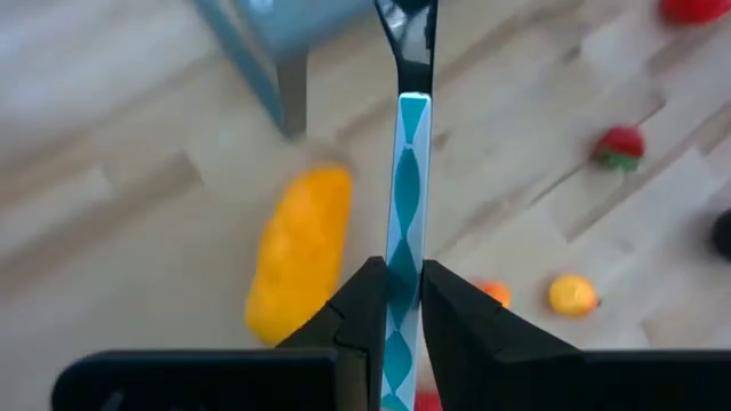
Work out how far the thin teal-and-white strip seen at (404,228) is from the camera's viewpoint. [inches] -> 4 inches from the camera.
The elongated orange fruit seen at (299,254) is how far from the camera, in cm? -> Close to 22 centimeters.
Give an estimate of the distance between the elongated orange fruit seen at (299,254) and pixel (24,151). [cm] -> I get 20 centimeters.
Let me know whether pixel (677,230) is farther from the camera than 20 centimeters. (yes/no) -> Yes.
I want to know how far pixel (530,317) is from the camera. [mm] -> The camera is 284 millimeters from pixel (530,317).
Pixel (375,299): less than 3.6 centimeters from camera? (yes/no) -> No.
